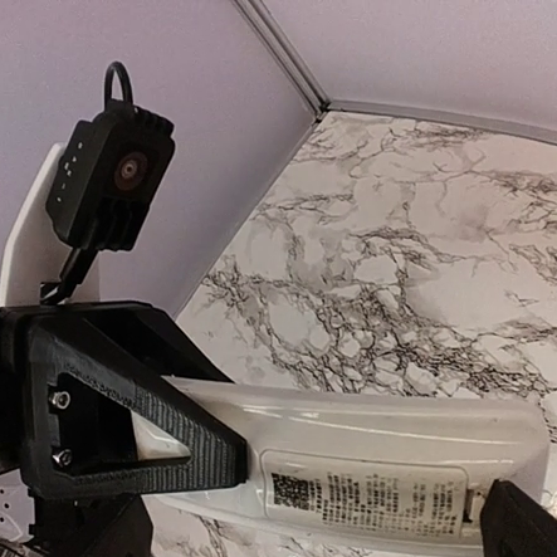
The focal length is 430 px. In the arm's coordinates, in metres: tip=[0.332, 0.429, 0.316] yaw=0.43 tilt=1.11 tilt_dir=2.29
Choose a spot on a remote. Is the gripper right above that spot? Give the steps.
Remote: pixel (381, 434)
Going straight down, the gripper lands at: (347, 518)
Error right in the image ≈ 0.014 m
Error up in the image ≈ 0.021 m
Image right, in the arm's axes = (cos(yaw), sin(yaw)) = (cos(0.43), sin(0.43)) = (0.909, 0.417)
Image up, in the arm's axes = (-sin(yaw), cos(yaw)) = (-0.417, 0.909)
Move = error right · image right + error up · image up = 0.014 · (0.909, 0.417) + 0.021 · (-0.417, 0.909) = (0.004, 0.025) m
New position = tip + move = (0.332, 0.429) + (0.004, 0.025) = (0.336, 0.454) m
Length of the move = √(0.004² + 0.025²) = 0.025 m
Lined up (within 0.02 m)? 0.025 ≥ 0.02, so no
